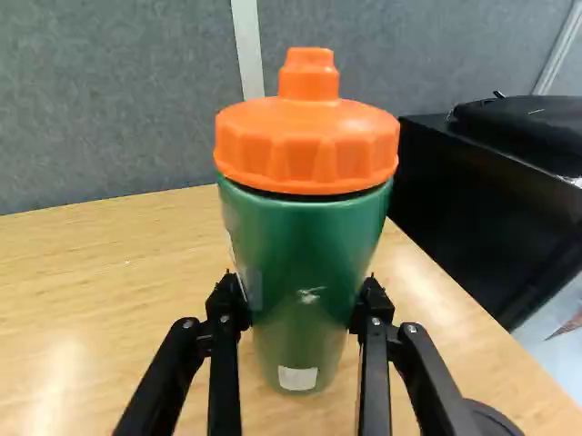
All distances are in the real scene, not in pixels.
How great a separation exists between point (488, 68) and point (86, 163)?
0.928m

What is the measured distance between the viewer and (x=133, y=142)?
1.308 feet

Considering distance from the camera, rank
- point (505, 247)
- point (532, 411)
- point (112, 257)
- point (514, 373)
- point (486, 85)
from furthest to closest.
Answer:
1. point (486, 85)
2. point (505, 247)
3. point (112, 257)
4. point (514, 373)
5. point (532, 411)

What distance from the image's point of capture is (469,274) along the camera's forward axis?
41.6 cm

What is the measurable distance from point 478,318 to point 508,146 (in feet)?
1.010

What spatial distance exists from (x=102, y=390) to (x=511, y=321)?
21.55 inches

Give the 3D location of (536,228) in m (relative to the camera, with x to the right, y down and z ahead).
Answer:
(0.337, 0.002, 0.300)

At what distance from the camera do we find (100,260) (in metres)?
0.287

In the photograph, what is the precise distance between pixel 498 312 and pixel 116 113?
2.444 ft

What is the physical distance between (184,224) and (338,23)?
0.449m

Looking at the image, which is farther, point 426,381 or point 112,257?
point 112,257

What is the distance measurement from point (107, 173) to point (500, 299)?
75.3 centimetres

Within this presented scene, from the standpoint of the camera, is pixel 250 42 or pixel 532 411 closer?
pixel 532 411

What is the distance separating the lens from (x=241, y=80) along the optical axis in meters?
0.400

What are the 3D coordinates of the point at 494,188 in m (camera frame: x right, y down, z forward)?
(0.316, -0.063, 0.347)

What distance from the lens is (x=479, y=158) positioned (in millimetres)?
362

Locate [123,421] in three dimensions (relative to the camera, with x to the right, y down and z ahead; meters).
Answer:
(-0.064, 0.071, 0.076)

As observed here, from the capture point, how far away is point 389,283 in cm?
25.9

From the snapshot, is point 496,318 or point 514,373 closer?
point 514,373

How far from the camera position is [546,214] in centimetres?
28.5

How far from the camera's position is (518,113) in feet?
1.205

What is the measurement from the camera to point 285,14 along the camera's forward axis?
35.9 cm

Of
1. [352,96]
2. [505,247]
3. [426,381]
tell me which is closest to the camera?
[426,381]
